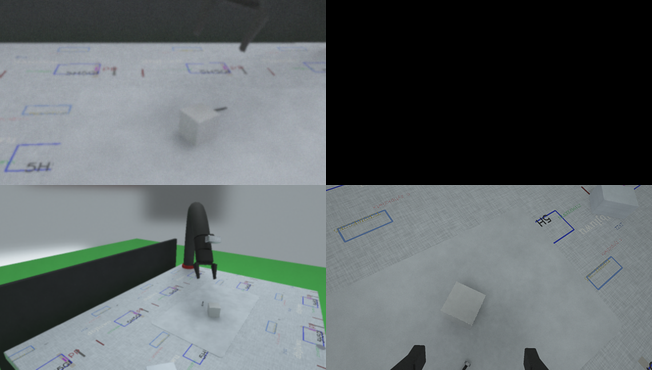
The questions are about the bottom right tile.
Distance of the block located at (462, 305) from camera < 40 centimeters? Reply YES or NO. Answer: YES.
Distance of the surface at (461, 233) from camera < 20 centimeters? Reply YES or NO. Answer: NO.
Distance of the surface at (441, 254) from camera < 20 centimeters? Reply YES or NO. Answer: NO.
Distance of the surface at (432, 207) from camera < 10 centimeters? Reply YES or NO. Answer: NO.
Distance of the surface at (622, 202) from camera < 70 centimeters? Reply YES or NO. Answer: YES.
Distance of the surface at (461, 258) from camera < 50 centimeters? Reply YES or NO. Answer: YES.
